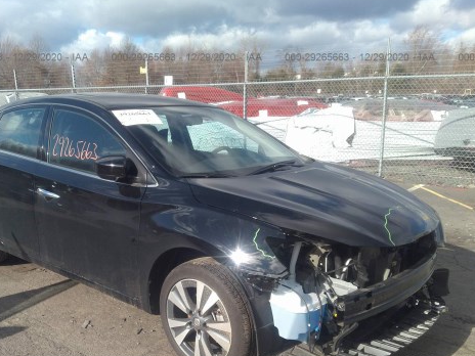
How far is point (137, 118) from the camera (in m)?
3.711
